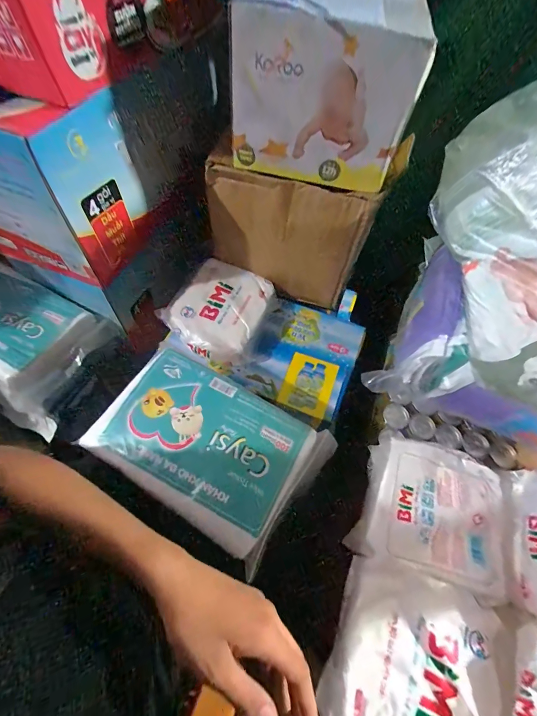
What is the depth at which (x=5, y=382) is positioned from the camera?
0.609 metres

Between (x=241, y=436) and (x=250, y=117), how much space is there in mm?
462

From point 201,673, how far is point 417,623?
0.907 feet

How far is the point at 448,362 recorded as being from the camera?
0.524 meters

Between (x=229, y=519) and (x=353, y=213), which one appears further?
(x=353, y=213)

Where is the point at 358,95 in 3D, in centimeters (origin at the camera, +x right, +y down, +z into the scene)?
(11.8, -34.4, 43.6)

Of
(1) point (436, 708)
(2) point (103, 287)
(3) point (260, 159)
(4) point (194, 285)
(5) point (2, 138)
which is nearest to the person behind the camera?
(1) point (436, 708)

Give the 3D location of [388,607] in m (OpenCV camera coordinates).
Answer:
(0.148, 0.307, 0.409)

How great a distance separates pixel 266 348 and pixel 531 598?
0.545m

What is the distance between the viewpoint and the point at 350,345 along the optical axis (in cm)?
71.0

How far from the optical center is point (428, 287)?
65.0cm

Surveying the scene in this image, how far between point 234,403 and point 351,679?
1.159 ft

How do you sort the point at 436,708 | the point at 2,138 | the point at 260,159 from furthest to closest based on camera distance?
the point at 260,159 > the point at 2,138 > the point at 436,708

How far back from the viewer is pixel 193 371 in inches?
20.86

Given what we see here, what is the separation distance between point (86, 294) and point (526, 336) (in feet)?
2.648

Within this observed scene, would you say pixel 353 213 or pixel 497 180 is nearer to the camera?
pixel 497 180

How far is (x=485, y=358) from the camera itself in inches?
17.34

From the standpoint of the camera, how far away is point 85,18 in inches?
15.60

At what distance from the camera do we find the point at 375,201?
542mm

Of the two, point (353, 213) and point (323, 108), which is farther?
point (353, 213)

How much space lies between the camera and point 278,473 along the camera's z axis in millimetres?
463

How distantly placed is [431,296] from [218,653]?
60.7cm

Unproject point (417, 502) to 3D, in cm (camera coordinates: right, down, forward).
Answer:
(20.9, 20.3, 46.6)
